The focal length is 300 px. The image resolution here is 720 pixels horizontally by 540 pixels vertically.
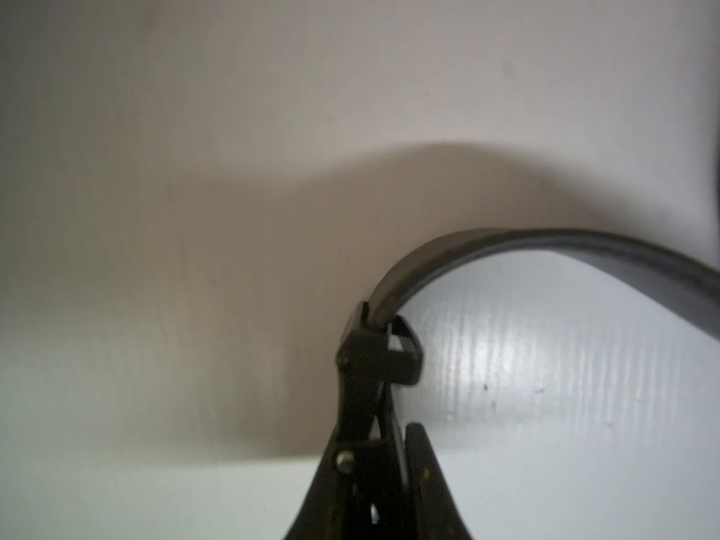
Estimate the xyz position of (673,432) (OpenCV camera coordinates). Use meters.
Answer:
(0.113, 0.055, 0.101)

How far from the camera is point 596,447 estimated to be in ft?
0.34

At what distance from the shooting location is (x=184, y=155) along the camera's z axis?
8.7 centimetres

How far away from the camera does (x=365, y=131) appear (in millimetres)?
83

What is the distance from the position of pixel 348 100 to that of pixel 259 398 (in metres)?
0.09

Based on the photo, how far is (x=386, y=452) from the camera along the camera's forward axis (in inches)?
3.01

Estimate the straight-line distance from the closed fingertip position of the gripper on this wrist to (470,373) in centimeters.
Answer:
3.6

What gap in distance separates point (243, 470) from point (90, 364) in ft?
0.19

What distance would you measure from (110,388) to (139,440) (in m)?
0.02

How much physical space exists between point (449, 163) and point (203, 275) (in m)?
0.08

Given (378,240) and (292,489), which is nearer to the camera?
(378,240)

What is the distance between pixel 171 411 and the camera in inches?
4.12

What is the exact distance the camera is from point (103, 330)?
0.324ft

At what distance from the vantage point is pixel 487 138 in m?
0.08

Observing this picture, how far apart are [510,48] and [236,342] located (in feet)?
0.37

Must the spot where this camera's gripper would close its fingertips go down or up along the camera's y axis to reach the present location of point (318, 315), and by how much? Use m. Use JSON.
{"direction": "up", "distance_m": 0.036}

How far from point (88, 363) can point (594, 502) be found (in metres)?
0.18

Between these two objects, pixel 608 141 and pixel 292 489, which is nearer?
pixel 608 141

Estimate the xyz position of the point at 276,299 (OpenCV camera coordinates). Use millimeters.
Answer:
(-25, 8, 96)

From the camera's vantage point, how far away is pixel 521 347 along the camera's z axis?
0.10 metres

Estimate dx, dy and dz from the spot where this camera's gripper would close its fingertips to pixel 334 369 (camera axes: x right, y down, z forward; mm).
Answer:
(-14, -19, 6)

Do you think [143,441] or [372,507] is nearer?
[372,507]

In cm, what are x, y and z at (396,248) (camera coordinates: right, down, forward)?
(1.1, -0.6, 9.1)

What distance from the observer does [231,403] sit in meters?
0.10

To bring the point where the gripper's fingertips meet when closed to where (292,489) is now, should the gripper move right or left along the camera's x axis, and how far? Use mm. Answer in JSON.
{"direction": "left", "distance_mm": 30}
